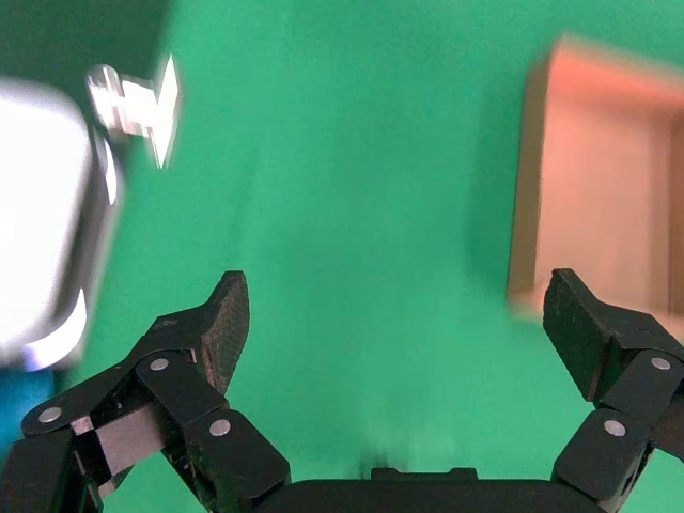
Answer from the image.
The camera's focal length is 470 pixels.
* **the box at (x=608, y=192) camera range (centimeters):** 43.1
* **the spot at (x=170, y=260) distance from lens (centimeters):** 35.7
* **farther from camera (the spot at (x=527, y=30) vs the spot at (x=490, y=445)):** spot at (x=527, y=30)
* **the box at (x=608, y=192) → the spot at (x=490, y=445) length (centimeters):** 26.1
